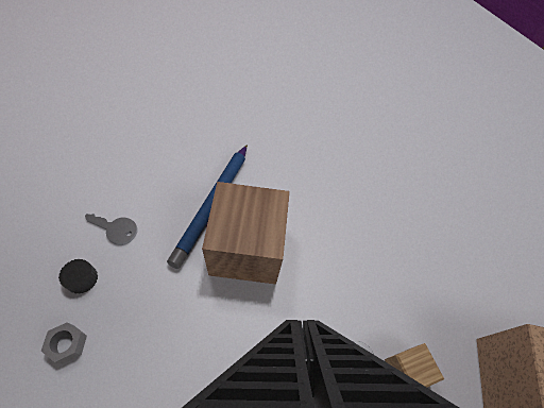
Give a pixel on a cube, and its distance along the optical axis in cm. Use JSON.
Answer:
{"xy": [418, 364], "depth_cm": 20.3}

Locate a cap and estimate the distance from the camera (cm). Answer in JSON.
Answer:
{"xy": [78, 276], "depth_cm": 22.4}

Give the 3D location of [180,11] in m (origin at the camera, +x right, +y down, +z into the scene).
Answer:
(-0.103, -0.217, 0.393)

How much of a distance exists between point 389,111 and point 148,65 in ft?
0.788

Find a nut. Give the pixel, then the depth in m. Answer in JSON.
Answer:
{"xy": [55, 338], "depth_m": 0.210}

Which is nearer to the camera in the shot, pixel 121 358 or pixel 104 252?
pixel 121 358

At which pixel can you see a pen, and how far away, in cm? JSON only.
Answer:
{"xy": [203, 213], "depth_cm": 25.5}

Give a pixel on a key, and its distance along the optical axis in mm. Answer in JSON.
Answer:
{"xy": [115, 228], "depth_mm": 251}

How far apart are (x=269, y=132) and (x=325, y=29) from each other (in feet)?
0.559

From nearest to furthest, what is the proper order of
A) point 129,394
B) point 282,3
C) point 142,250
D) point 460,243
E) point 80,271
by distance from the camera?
point 129,394 → point 80,271 → point 142,250 → point 460,243 → point 282,3

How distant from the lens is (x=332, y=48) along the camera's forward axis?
1.245 feet

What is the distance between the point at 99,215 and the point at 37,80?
165mm

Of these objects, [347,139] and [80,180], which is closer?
[80,180]

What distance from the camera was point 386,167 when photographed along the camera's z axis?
302mm

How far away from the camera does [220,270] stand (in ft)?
0.754

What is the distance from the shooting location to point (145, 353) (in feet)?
0.704

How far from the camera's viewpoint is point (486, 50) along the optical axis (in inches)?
15.69

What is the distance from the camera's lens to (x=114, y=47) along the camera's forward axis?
0.354m

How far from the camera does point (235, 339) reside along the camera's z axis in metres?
0.222

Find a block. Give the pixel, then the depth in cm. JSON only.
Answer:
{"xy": [245, 233], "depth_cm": 20.8}

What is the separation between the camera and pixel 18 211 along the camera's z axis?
256mm

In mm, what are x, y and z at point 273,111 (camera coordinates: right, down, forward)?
(1, -87, 326)

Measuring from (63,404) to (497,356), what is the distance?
255 millimetres
